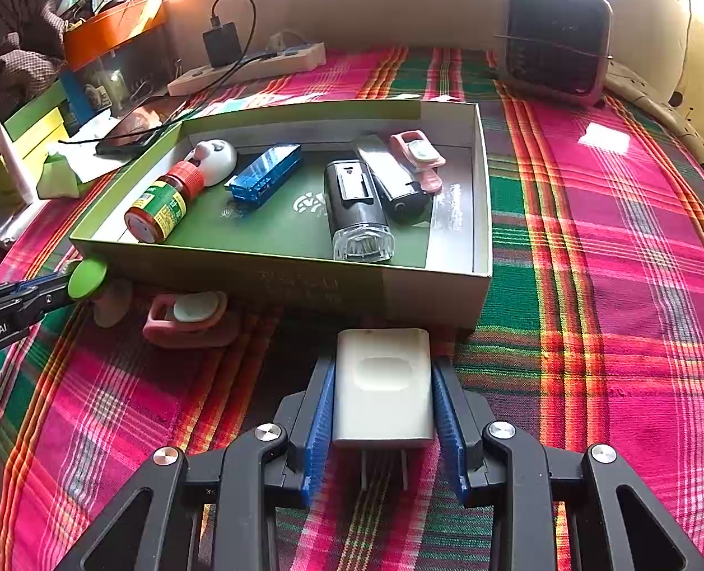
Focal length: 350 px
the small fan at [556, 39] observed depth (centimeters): 22
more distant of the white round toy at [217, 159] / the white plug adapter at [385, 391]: white round toy
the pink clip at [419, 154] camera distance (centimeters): 18
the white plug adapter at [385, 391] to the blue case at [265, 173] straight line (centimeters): 15
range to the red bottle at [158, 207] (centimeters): 18
